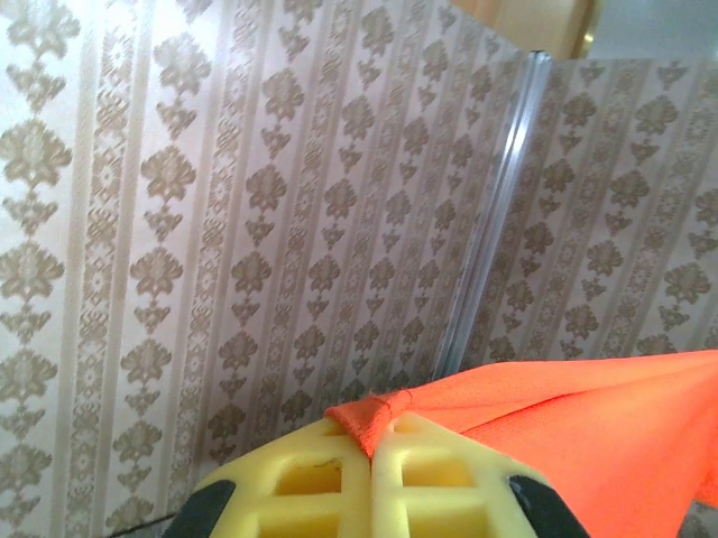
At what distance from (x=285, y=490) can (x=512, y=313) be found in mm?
981

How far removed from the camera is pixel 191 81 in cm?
54.0

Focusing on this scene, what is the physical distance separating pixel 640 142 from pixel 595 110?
0.112m

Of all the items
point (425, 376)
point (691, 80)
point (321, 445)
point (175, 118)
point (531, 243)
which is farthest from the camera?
point (425, 376)

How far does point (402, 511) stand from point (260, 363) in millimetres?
731

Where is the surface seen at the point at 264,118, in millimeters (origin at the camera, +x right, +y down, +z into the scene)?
(-139, -214, 615)

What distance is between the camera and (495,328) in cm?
101.5

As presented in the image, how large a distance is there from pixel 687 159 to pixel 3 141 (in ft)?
3.211

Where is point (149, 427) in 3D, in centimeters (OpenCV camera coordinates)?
(-32.3, 24.0, 65.7)

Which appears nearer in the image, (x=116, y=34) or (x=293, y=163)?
(x=116, y=34)

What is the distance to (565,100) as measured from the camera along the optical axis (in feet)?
2.942

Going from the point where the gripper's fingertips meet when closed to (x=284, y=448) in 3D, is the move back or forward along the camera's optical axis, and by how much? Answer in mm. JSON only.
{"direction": "back", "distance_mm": 21}

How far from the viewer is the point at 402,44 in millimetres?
721

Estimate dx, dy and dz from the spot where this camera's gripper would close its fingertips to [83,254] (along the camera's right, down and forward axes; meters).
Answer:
(-0.342, -0.052, 0.434)

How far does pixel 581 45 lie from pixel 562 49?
18.8 cm

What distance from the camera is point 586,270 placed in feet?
2.849

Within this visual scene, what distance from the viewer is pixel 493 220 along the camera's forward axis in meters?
1.004

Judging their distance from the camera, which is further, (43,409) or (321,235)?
(321,235)

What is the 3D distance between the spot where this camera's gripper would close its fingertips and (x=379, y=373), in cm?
89.8

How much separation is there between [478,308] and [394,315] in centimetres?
24.0

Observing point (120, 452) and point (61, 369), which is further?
point (120, 452)

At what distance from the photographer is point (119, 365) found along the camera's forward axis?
23.61 inches

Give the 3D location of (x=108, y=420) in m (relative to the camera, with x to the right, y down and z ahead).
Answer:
(-0.361, 0.215, 0.614)

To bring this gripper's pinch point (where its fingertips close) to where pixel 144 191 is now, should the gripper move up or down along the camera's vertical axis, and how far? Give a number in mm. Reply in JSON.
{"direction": "up", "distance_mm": 134}

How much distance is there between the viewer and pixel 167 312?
0.619 meters

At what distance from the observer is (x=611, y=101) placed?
833 mm

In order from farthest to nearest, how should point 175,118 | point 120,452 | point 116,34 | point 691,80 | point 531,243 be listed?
point 531,243 > point 691,80 > point 120,452 > point 175,118 > point 116,34
